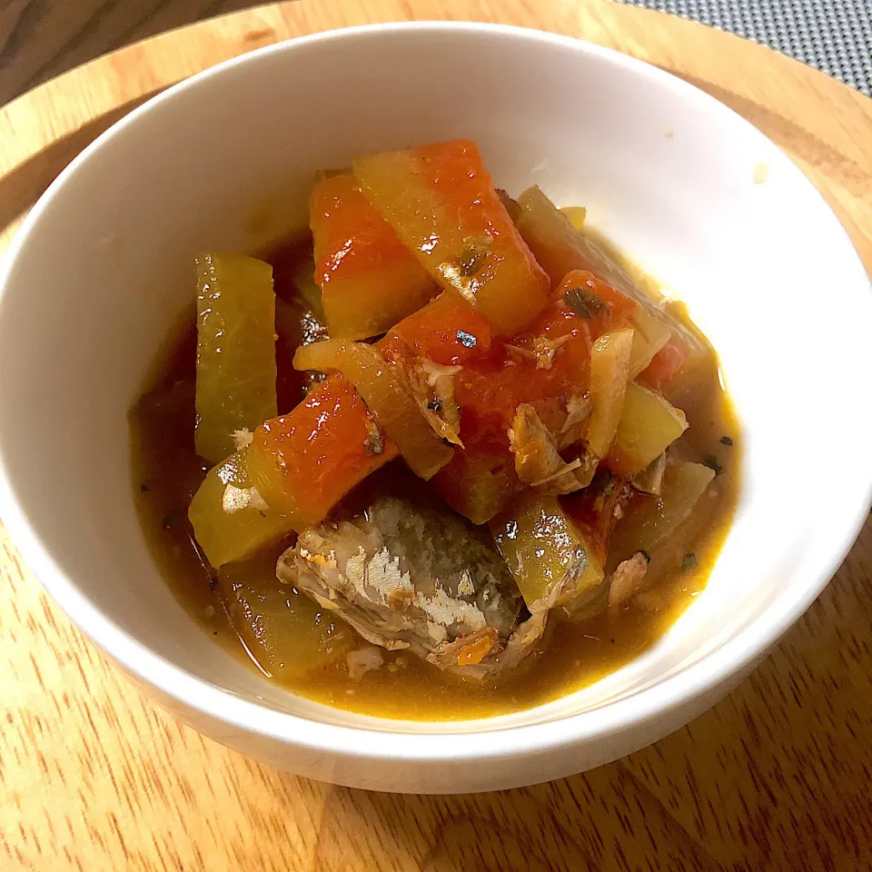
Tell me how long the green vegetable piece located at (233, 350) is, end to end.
The estimate for the length of the green vegetable piece located at (233, 350) is 1.2 inches.
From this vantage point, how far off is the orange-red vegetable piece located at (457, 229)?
Along the camera's viewing axis, the orange-red vegetable piece located at (457, 229) is 7.3 inches out.
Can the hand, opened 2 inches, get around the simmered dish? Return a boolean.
False
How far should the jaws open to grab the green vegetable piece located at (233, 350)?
Side to side, the width of the green vegetable piece located at (233, 350) is about 0.5 inches.
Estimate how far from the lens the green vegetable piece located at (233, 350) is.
The range from the camera to the green vegetable piece located at (233, 350) is 7.6 inches.
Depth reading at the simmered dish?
The distance between the lens and the simmered dish is 7.0 inches.
